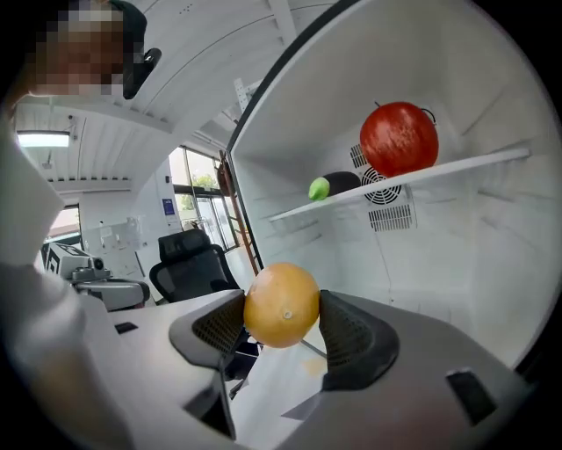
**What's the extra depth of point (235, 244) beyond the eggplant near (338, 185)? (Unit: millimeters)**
About 5199 millimetres

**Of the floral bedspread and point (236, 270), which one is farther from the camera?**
Not in the image

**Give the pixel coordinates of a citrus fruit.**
(281, 305)

